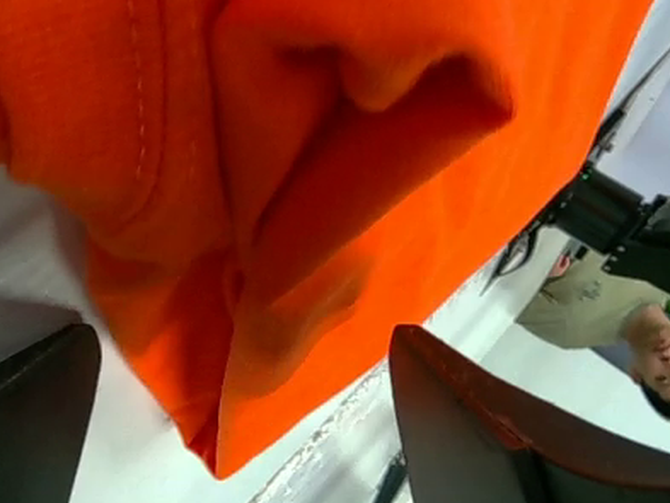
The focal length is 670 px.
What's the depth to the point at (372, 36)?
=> Approximately 3.7 inches.
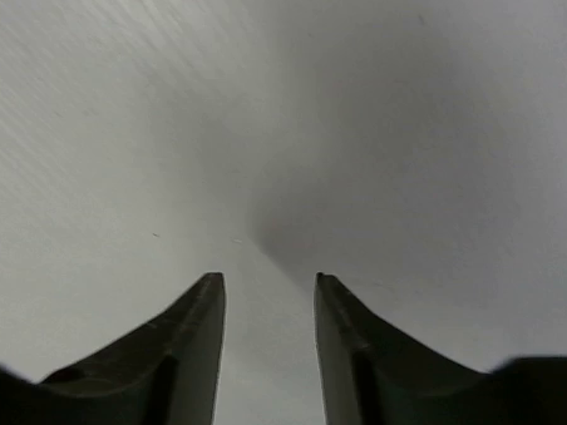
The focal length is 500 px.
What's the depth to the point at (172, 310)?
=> Approximately 4.3 inches.
